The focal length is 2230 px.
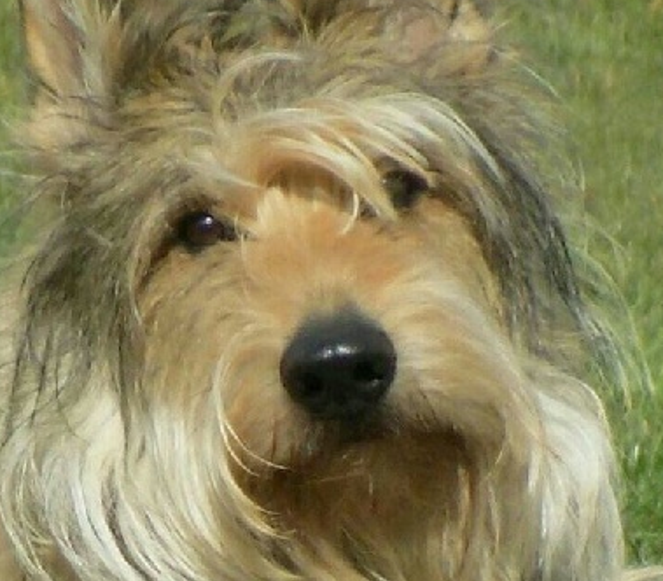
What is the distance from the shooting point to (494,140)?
3.47 m

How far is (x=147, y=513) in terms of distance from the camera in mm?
3208

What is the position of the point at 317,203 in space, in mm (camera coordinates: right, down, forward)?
(-21, -129, 3326)

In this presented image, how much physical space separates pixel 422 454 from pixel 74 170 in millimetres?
685

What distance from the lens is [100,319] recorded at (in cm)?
329

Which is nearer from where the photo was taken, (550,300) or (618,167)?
(550,300)

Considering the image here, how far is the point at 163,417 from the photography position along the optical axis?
126 inches

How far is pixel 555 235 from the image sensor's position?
3485 millimetres

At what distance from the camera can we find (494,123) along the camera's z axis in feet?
11.4

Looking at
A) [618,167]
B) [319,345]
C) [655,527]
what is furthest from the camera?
[618,167]

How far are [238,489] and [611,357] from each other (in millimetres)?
756

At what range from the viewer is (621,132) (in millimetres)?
9236

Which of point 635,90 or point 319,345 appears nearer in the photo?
point 319,345

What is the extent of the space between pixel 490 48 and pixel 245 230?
56cm

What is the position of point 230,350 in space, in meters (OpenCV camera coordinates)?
(-0.14, 0.08, 3.10)

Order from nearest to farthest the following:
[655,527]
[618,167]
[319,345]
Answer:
[319,345] < [655,527] < [618,167]

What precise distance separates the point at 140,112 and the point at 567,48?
23.4 ft

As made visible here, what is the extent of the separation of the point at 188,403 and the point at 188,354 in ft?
0.24

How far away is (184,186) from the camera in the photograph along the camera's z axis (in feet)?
10.7

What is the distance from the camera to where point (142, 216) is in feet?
10.7

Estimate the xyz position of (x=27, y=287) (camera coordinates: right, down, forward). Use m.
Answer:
(-0.46, 0.00, 3.40)

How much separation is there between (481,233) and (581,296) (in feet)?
0.80

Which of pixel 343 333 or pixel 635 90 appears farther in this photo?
pixel 635 90
